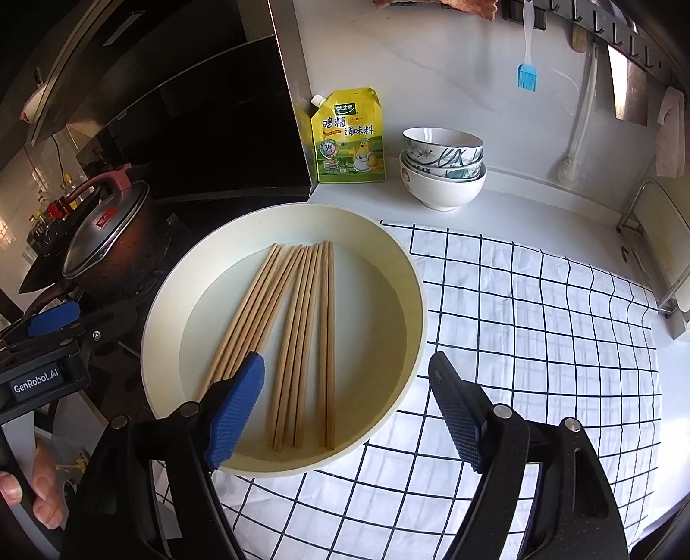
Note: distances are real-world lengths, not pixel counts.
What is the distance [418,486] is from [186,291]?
0.333 m

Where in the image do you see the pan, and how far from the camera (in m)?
[414, 276], 0.224 m

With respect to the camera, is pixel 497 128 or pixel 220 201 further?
pixel 220 201

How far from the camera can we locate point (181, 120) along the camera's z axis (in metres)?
0.350

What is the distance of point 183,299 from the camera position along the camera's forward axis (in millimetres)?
283

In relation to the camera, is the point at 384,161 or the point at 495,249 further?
the point at 384,161

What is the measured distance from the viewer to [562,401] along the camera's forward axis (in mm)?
201

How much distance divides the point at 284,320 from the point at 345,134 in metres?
0.334

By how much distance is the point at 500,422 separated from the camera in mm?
62

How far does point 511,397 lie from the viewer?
8.60 inches

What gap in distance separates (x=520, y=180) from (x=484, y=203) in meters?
0.097

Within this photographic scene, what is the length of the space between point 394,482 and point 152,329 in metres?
0.289

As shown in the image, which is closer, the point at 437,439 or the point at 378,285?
the point at 437,439

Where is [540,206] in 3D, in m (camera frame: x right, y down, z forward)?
(0.363, -0.162, 0.378)

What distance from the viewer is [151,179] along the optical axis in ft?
1.599

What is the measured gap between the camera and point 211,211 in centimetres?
46.9

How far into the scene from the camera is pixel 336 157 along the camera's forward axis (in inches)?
16.68

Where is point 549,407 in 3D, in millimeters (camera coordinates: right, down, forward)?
(217, 121, 202)
